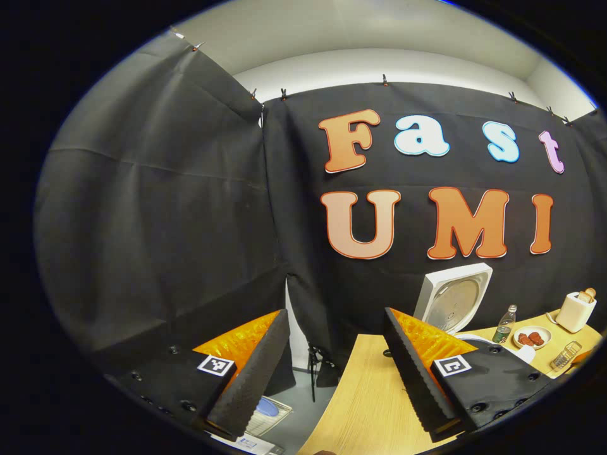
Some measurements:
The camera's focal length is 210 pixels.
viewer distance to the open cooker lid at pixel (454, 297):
35.7 cm
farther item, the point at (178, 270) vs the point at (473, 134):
The point at (473, 134)
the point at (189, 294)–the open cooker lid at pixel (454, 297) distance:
64.6 cm
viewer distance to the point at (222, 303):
51.3 cm
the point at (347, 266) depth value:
85.6 cm
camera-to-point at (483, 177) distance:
53.9 cm
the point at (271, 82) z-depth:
95.6 cm
